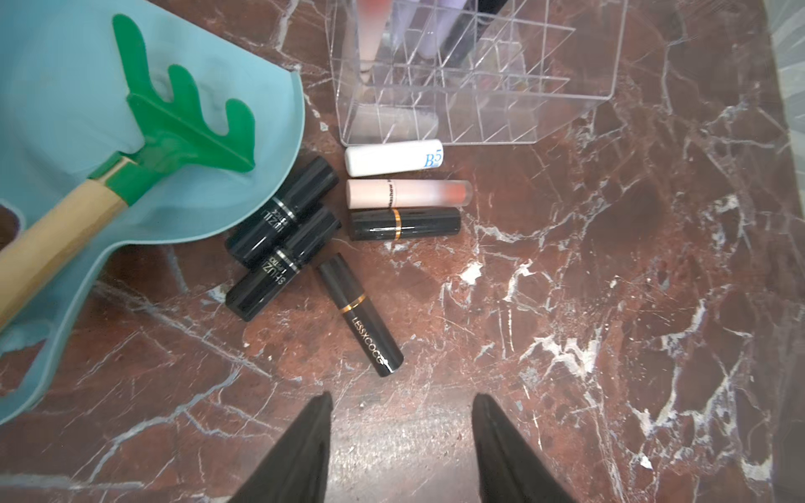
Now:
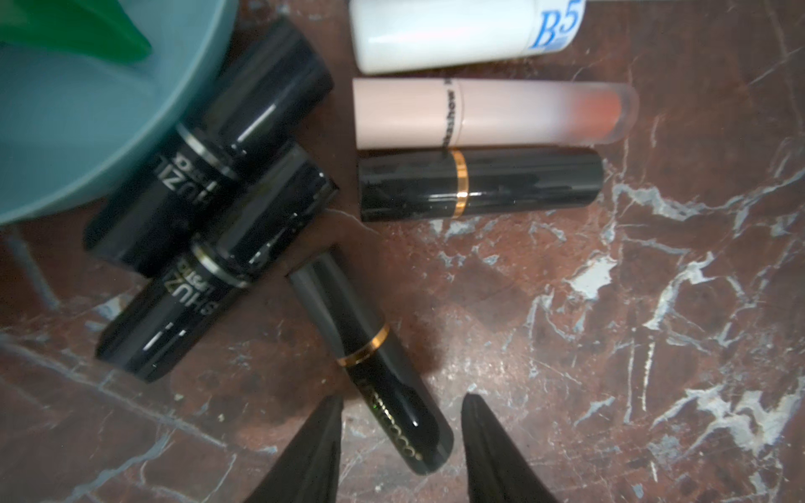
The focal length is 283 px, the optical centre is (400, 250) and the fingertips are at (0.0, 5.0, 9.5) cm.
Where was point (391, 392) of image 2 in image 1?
[370, 325]
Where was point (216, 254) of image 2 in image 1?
[287, 253]
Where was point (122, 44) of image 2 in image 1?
[242, 164]
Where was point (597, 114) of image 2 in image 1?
[456, 193]
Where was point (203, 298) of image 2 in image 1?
[280, 275]
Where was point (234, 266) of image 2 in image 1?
[295, 259]
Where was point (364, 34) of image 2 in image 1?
[351, 161]
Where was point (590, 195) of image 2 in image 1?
[460, 229]
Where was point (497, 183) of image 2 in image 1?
[415, 223]
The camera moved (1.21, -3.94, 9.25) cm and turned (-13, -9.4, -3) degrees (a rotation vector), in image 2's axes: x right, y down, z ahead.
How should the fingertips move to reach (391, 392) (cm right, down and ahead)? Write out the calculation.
Same point in image 1: (370, 325)
Lens distortion: small
Corrected for the turn = (370, 325) rotated by (13, 9.4, 3) degrees = (415, 258)
Disparity in y = 258 − 392 = -134 px
Pixels from centre = 258 − 250 = 8 px
Depth = (focal length × move down − pixels from centre × move ahead) / disparity = (283 × (-3.94) − 8 × 9.25) / (-134) = (-1115.02 − 74) / (-134) = -1189.02 / (-134) = 8.9 cm
Right of the camera ≈ -0.3 cm
Down from the camera ≈ 4.2 cm
From the fingertips = (right, down, depth) − fingertips = (-0.3, 4.2, 8.9) − (0.0, 5.0, 9.5) = (-0.3, -0.8, -0.6) cm
If I closed now, would that point be between the fingertips? maybe
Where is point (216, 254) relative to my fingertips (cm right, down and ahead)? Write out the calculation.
Same point in image 1: (287, 253)
Lens distortion: small
Corrected for the turn = (287, 253) rotated by (13, 9.4, 3) degrees = (338, 185)
Disparity in x = 338 − 216 = 122 px
Pixels from centre = 338 − 400 = -62 px
Depth = (focal length × move right − pixels from centre × move ahead) / disparity = (283 × 1.21 − (-62) × 9.25) / 122 = (342.43 − (-573.5)) / 122 = 915.93 / 122 = 7.5 cm
Right of the camera = (x − centre x) × depth / focal length = (216 − 400) × 7.5 / 283 = -4.9 cm
Down from the camera = (y − centre y) × depth / focal length = (254 − 250) × 7.5 / 283 = 0.1 cm
From the fingertips = (right, down, depth) − fingertips = (-4.9, 0.1, 7.5) − (0.0, 5.0, 9.5) = (-4.9, -4.9, -2.0) cm
If I closed now, would that point be between the fingertips? no
